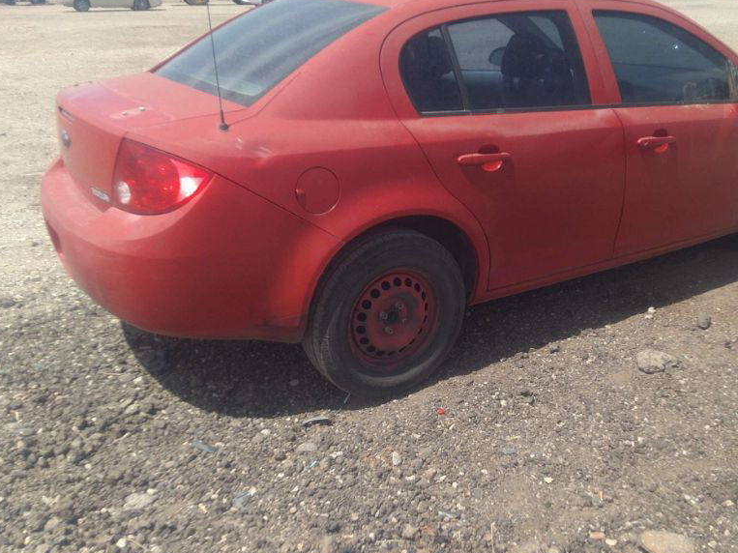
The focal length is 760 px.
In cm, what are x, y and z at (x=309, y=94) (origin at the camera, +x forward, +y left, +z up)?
(298, 23, 72)

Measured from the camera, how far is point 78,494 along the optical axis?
2.81 m

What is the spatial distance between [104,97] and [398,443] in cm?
198

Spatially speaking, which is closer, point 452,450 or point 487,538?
point 487,538

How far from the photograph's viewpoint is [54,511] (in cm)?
272

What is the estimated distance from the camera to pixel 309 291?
3024 mm

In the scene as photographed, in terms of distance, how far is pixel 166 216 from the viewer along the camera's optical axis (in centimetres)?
281

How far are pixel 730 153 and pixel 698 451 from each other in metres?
1.89

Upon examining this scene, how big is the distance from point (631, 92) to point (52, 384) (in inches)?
121

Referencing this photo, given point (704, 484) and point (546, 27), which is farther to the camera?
point (546, 27)

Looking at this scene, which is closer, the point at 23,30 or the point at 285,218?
the point at 285,218

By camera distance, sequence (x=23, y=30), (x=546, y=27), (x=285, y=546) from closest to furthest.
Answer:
(x=285, y=546), (x=546, y=27), (x=23, y=30)

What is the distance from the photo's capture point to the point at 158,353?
3.74 metres

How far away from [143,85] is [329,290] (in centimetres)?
138

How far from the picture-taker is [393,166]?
305 centimetres

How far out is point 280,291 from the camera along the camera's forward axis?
3.00 metres

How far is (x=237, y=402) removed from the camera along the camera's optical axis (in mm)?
3373

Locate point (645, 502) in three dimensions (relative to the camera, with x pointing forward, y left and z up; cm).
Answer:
(270, -100, -82)

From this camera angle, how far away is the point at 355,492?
2804mm

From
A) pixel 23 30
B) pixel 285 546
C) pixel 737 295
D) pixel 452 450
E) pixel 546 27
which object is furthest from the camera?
pixel 23 30

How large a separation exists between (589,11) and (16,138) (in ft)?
22.2

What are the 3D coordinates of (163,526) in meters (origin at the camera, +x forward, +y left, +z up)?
(2.67, 0.70, -0.86)

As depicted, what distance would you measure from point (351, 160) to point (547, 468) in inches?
55.7
